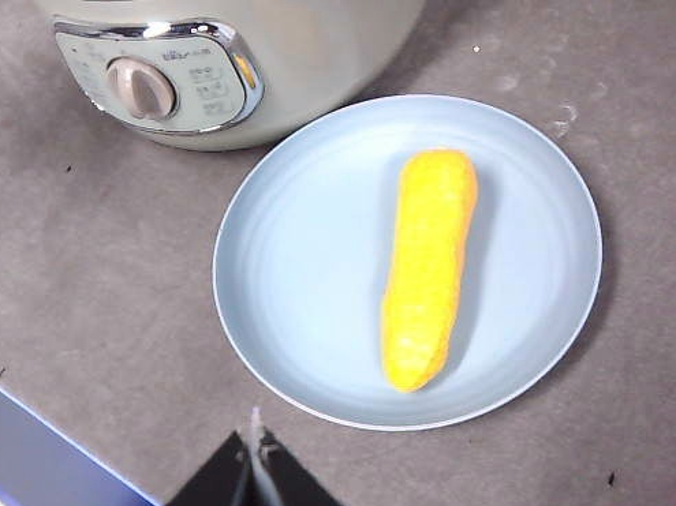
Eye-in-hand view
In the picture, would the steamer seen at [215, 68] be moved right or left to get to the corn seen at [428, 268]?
right
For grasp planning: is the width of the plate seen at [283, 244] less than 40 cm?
yep
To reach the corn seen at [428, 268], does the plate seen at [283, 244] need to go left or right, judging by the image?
right
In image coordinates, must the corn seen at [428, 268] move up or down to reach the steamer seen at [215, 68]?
up
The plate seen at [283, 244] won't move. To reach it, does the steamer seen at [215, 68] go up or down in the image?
down
